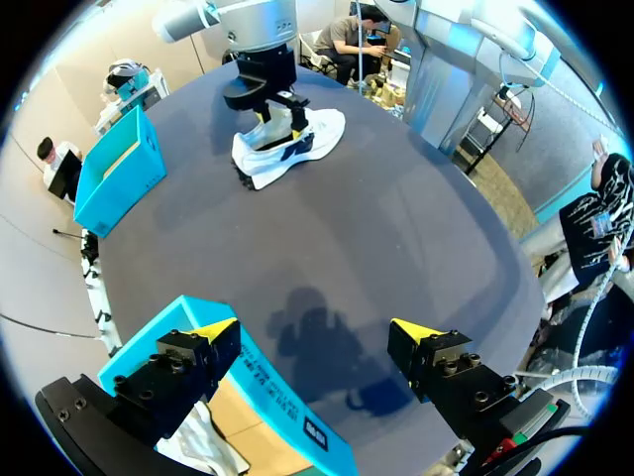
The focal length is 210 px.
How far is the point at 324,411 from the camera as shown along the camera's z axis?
280 millimetres

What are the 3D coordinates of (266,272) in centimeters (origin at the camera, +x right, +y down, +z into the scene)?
(-8.7, 5.2, 36.8)

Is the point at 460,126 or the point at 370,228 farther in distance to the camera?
the point at 460,126

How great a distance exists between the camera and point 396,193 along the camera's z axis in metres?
0.423

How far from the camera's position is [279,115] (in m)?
0.383

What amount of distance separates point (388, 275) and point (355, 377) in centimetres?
19.4

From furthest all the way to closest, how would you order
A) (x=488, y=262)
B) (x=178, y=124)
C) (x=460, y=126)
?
1. (x=460, y=126)
2. (x=178, y=124)
3. (x=488, y=262)

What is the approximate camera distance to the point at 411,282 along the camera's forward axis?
1.179 feet

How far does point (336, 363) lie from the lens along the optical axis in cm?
31.3

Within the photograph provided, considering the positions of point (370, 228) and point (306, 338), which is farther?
point (370, 228)

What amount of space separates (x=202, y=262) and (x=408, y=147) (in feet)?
1.846

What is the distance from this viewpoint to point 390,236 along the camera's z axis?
0.390m

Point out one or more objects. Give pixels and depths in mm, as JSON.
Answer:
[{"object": "shoe", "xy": [293, 150], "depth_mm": 398}]

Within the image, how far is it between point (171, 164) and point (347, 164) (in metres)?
0.488

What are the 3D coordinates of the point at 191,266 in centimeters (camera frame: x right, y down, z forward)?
(-25.0, 4.7, 37.1)

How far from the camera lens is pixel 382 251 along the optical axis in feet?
1.247

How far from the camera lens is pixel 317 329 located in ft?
1.094

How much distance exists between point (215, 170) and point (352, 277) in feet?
1.318
